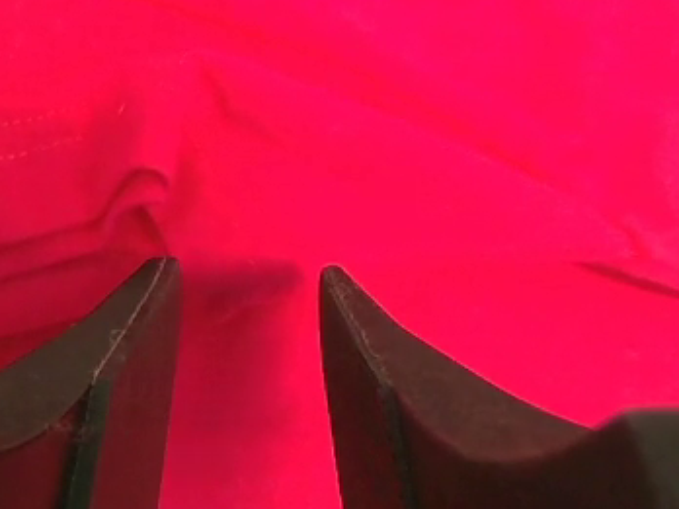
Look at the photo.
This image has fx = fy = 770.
What's the remaining forward stroke to the fabric seen at (28, 4)? Measure in centimeters. Number only.
Answer: 5.3
Gripper needs to go left or right to reach the fabric seen at (28, 4)?
Answer: left
